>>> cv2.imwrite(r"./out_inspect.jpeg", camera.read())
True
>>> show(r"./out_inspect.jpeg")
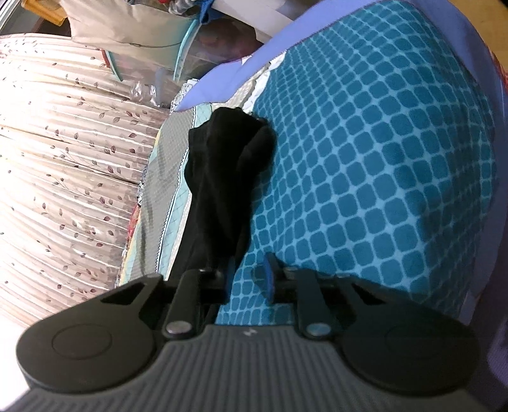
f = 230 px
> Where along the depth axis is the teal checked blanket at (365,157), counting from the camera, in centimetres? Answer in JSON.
{"estimate_cm": 11.5}
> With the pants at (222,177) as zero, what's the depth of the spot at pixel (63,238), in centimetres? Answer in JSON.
{"estimate_cm": 101.4}
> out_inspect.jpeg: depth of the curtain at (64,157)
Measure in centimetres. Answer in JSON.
{"estimate_cm": 111.5}
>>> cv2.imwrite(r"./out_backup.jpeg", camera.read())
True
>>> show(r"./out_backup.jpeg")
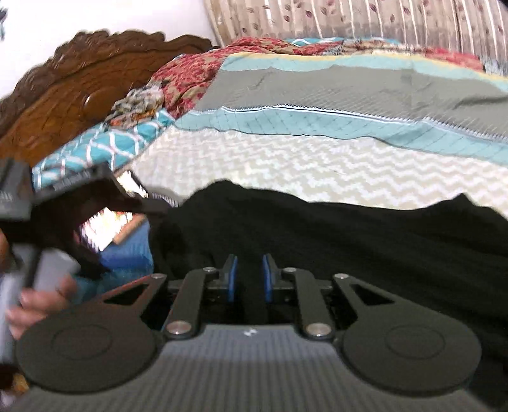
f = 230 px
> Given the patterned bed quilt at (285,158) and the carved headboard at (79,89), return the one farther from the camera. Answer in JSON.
{"estimate": "carved headboard"}
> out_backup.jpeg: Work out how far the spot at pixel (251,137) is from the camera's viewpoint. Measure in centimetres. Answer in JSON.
{"estimate_cm": 61.8}
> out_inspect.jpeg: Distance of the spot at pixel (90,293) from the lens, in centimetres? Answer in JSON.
{"estimate_cm": 131.9}
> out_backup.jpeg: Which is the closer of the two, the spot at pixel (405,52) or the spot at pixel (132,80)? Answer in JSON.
{"estimate": "spot at pixel (405,52)"}
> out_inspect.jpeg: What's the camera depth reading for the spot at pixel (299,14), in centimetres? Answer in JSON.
{"estimate_cm": 30.9}
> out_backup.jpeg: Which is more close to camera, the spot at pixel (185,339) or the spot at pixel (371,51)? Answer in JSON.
{"estimate": "spot at pixel (185,339)"}
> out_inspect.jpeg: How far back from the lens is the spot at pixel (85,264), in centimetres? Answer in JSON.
{"estimate_cm": 127.5}
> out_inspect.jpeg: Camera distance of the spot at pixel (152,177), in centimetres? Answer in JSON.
{"estimate_cm": 74.8}
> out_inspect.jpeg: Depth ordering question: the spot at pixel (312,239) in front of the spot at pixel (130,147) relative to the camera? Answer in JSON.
{"estimate": true}
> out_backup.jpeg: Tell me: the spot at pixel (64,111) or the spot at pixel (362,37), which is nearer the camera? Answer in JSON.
{"estimate": "spot at pixel (64,111)"}
